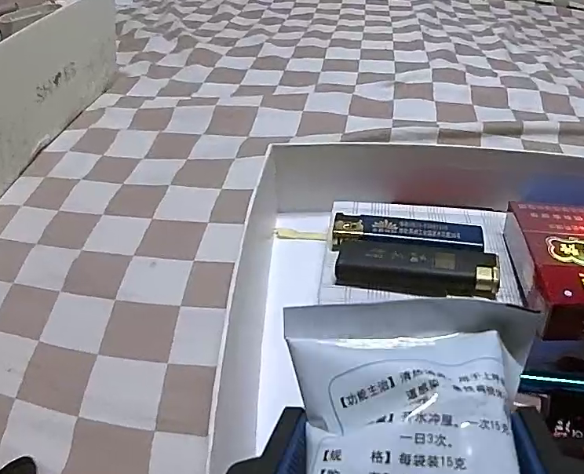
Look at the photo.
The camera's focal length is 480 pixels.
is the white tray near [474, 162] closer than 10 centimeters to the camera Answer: no
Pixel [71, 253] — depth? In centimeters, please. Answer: 28.9 centimeters
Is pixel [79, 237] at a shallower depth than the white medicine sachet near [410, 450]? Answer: no
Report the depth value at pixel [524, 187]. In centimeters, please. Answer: 29.2 centimeters
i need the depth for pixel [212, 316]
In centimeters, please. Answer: 24.8 centimeters
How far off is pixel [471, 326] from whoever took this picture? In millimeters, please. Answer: 112 millimeters
